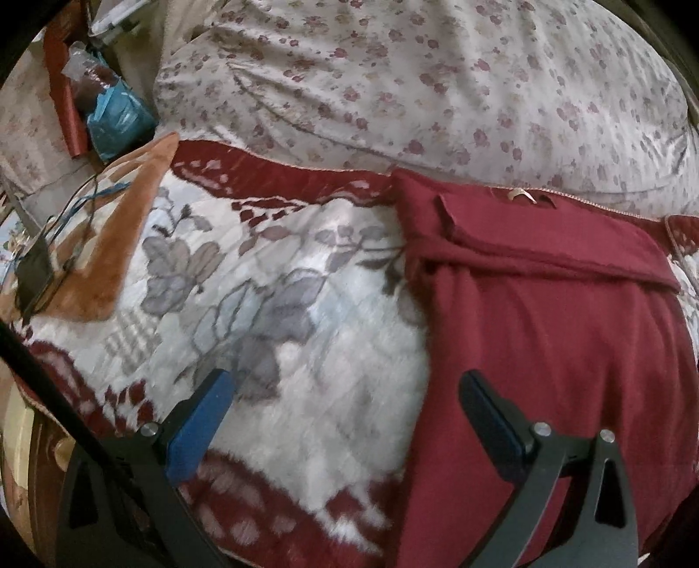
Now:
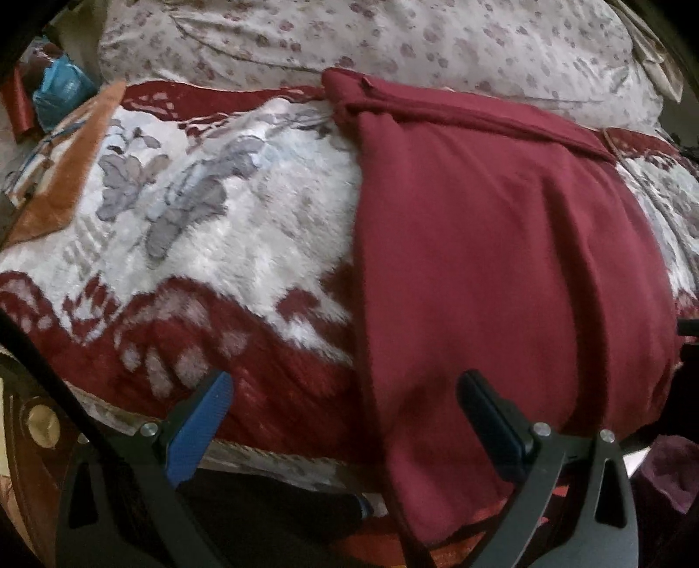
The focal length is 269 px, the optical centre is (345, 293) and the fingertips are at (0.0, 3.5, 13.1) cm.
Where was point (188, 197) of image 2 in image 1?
[239, 342]
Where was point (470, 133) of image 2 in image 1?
[544, 287]
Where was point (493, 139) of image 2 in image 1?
[568, 295]
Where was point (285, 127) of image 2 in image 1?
[347, 258]
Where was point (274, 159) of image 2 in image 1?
[334, 317]
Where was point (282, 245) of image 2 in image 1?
[336, 446]
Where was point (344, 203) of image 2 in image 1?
[405, 410]
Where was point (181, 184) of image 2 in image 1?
[230, 316]
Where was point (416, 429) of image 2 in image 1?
out of view
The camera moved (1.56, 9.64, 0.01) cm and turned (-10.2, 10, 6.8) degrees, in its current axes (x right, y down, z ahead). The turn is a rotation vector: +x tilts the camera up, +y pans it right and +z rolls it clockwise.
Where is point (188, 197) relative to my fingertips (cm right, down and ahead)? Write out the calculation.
In image 1: (239, 342)
Lens distortion: too large to triangulate
Depth by eye: about 17.9 cm
Right of the camera: about -12.6 cm
Down from the camera: about -7.7 cm
Offset = (right, down, depth) - fingertips = (-12.6, -7.7, 17.9) - (0.0, 3.5, 13.1) = (-12.6, -11.2, 4.8) cm
Between the fingers? no
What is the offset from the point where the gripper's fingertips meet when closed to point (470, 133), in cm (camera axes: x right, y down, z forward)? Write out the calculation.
In image 1: (544, 287)
Lens distortion: too large to triangulate
Depth by eye: about 20.1 cm
Right of the camera: about 11.7 cm
Down from the camera: about -15.1 cm
Offset = (right, down, depth) - fingertips = (11.7, -15.1, 20.1) - (0.0, 3.5, 13.1) = (11.7, -18.6, 7.0) cm
Between the fingers? no
